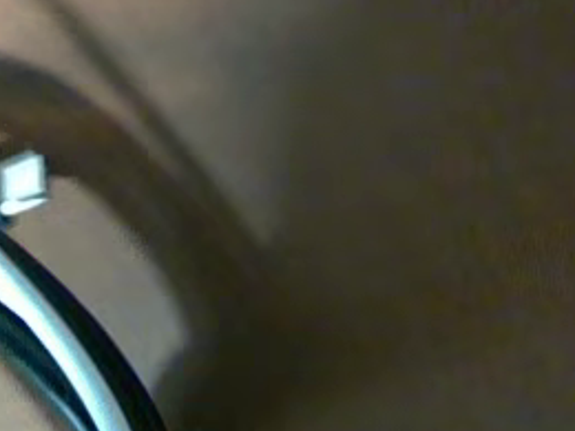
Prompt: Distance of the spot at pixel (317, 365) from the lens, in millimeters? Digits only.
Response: 90

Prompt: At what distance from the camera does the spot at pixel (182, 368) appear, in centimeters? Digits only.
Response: 9.7

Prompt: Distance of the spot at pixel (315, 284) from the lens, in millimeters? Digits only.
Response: 89

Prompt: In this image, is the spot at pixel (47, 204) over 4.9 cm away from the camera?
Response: Yes.

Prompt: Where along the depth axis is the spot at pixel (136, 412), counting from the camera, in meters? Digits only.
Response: 0.090

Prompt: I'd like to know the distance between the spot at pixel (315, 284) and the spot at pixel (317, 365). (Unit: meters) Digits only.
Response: 0.010

